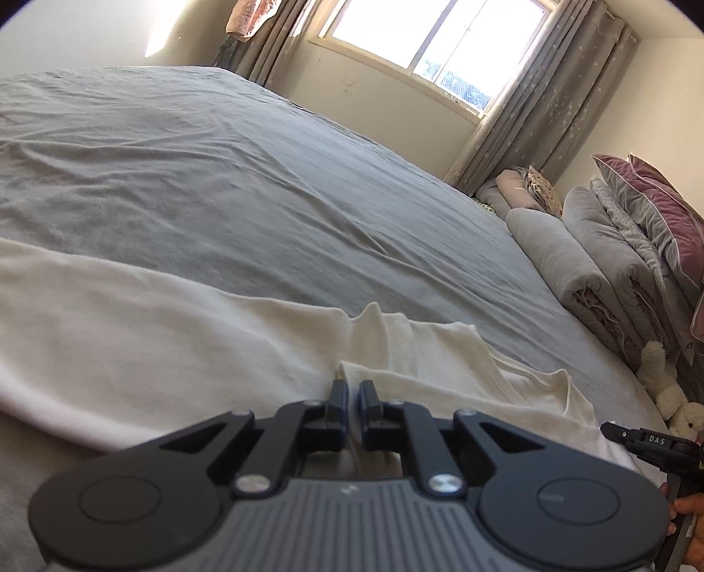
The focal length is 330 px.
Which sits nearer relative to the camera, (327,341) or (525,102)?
(327,341)

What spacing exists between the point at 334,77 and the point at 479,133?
107.9cm

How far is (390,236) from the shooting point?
383mm

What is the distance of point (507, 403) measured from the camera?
20.9 cm

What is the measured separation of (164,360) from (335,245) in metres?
0.200

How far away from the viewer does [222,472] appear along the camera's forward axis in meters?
0.068

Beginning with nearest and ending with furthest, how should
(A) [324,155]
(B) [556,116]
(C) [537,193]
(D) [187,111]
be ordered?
1. (D) [187,111]
2. (A) [324,155]
3. (C) [537,193]
4. (B) [556,116]

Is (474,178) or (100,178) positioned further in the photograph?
(474,178)

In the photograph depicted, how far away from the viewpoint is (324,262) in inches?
10.22

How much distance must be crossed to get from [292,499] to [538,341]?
423 millimetres

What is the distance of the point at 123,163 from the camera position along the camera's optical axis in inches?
8.92

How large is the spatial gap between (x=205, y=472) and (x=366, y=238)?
302 millimetres

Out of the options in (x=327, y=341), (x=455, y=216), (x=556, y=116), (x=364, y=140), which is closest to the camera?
(x=327, y=341)

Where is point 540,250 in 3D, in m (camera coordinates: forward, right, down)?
(0.823, 0.548, -0.175)

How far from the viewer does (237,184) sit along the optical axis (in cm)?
29.8

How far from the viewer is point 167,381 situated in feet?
0.390

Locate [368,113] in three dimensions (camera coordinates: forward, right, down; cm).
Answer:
(202.7, 13.1, -139.7)

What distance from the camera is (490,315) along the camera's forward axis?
358 mm

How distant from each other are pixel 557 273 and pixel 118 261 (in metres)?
0.851

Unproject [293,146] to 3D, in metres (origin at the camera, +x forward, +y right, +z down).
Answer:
(0.524, -0.099, -0.290)

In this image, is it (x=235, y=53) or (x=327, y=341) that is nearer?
(x=327, y=341)

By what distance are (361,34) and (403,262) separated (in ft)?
7.982

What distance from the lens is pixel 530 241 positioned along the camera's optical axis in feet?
2.961
